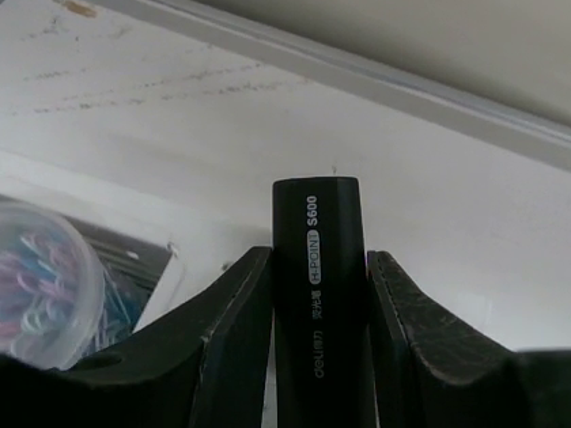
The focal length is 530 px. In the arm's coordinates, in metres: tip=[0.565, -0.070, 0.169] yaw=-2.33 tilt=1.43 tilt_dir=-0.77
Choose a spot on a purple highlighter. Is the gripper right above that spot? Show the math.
Purple highlighter: pixel (317, 330)
Going straight down, the gripper lands at: (319, 259)
Offset right in the image ≈ -0.001 m
Offset up in the image ≈ -0.022 m
Image right, in the arm's axes = (cos(yaw), sin(yaw)) = (cos(-2.33), sin(-2.33)) = (-0.688, -0.725)
Image up, in the arm's axes = (-sin(yaw), cos(yaw)) = (0.725, -0.688)
Move = offset right × image right + offset up × image up = -0.001 × (-0.688, -0.725) + (-0.022) × (0.725, -0.688) = (-0.015, 0.016) m
Goal = tip + move = (0.565, -0.070) + (-0.015, 0.016) = (0.550, -0.054) m
Distance to move = √((-0.015)² + 0.016²) = 0.022 m
Lined up (within 0.02 m)? 0.022 ≥ 0.02, so no
